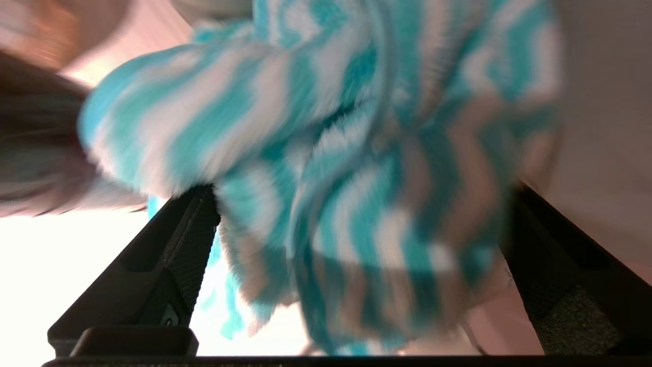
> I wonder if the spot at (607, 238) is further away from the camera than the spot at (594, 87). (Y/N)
Y.
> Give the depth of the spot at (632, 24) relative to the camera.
4.6 in.
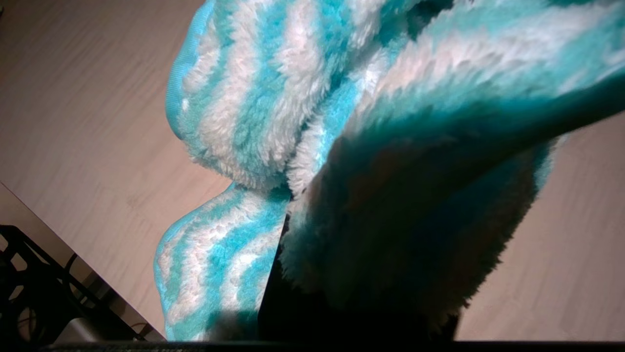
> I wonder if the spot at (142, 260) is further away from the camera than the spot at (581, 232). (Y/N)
Y.
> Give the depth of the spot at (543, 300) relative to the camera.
9.6 in.
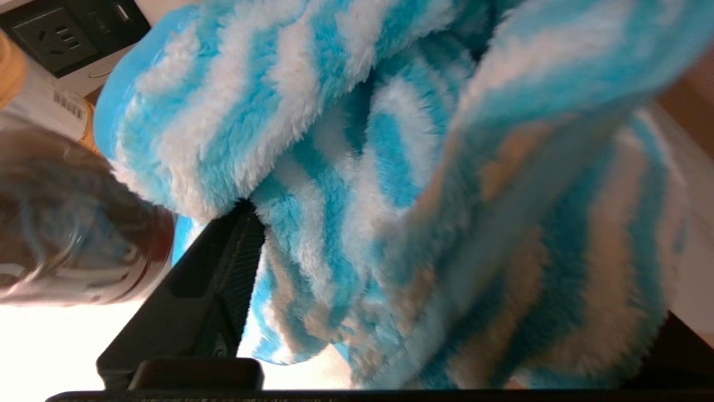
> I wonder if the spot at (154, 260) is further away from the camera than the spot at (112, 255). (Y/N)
Y.
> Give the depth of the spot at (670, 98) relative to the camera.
5.3 in.
